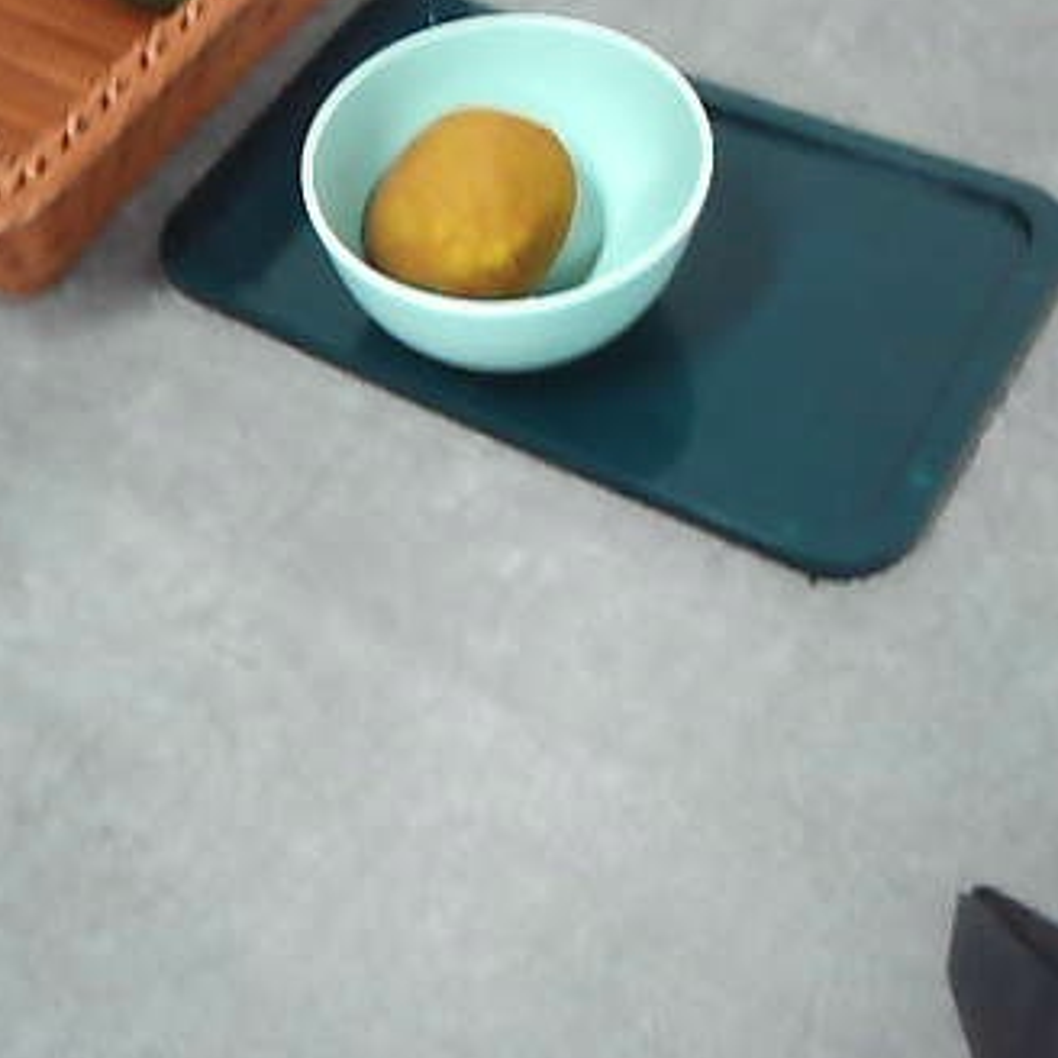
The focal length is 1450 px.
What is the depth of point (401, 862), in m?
0.379
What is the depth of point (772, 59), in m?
0.521
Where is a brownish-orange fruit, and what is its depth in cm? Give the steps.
Pixel: (472, 204)
Edges: (383, 180), (568, 227)
Apparent span = √((568 - 383)² + (227 - 180)²) = 191 px
Physical span ≈ 5.8 cm
Depth = focal length · physical span / apparent span = 1450 · 5.8 / 191 = 44.0 cm
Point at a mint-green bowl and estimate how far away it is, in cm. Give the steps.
Pixel: (633, 127)
Edges: (301, 193), (708, 193)
Apparent span = 708 - 301 = 407 px
Physical span ≈ 11.6 cm
Depth = focal length · physical span / apparent span = 1450 · 11.6 / 407 = 41.3 cm
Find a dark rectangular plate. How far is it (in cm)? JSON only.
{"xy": [843, 340], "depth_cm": 45.0}
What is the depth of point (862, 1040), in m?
0.346
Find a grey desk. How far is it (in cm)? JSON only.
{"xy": [330, 791], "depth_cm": 39.1}
